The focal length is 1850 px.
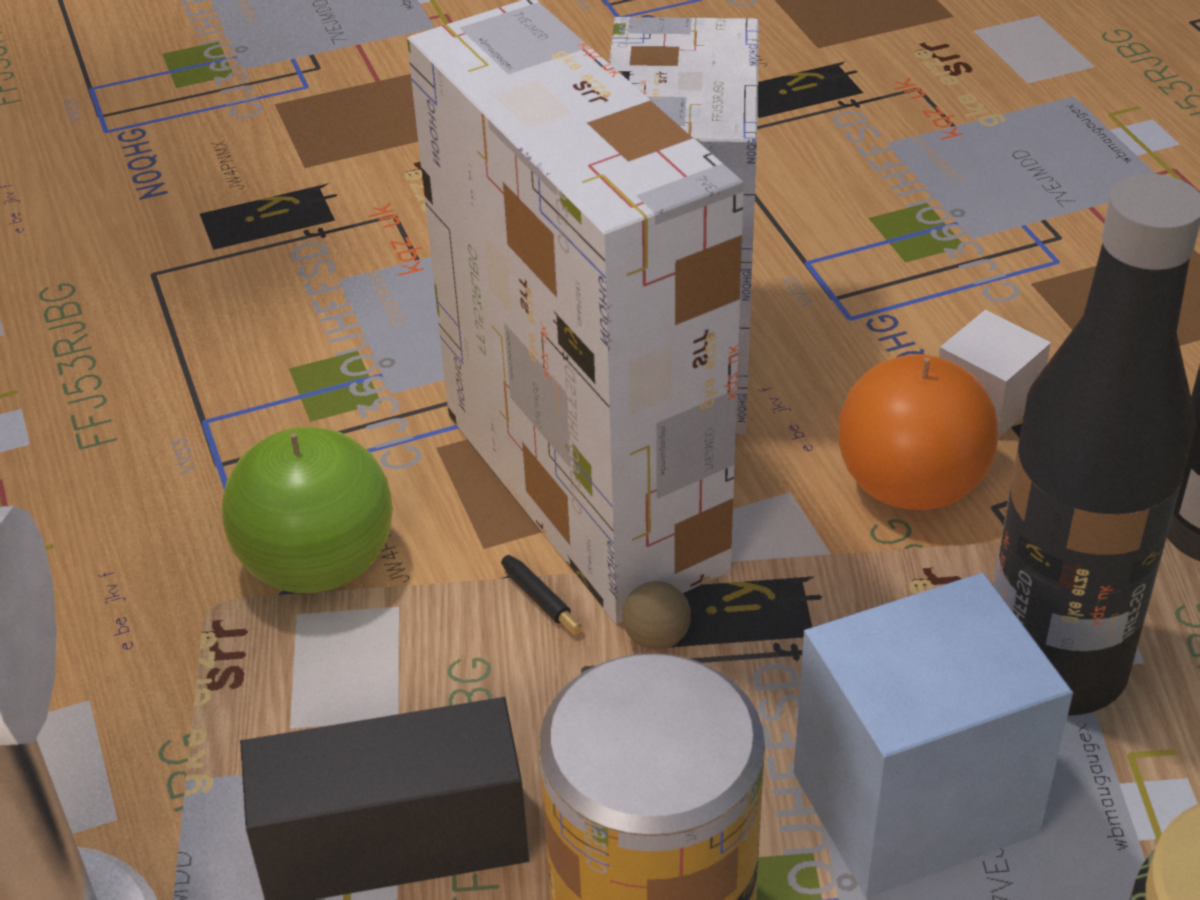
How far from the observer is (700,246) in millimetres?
672

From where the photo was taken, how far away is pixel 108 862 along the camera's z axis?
66.2 centimetres

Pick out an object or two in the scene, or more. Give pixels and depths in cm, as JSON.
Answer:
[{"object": "box", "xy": [583, 296], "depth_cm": 68.0}, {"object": "plug", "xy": [540, 593], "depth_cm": 78.7}]

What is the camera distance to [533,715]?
750 mm

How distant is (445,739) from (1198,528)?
1.116 feet

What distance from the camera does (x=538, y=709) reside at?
0.75m

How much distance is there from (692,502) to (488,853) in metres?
0.17

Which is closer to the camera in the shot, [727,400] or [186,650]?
[727,400]

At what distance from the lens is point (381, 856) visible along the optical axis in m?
0.68

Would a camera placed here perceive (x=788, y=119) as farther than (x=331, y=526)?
Yes

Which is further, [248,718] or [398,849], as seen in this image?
[248,718]

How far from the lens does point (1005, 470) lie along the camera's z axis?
84.7 cm

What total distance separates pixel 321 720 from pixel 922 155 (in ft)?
1.60

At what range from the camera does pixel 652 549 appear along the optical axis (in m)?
0.77

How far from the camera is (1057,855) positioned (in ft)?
2.28

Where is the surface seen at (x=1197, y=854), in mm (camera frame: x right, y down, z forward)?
(171, 116, 531)

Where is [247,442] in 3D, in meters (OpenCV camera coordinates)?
(-0.166, -0.004, 0.874)

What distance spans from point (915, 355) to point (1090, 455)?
176 mm
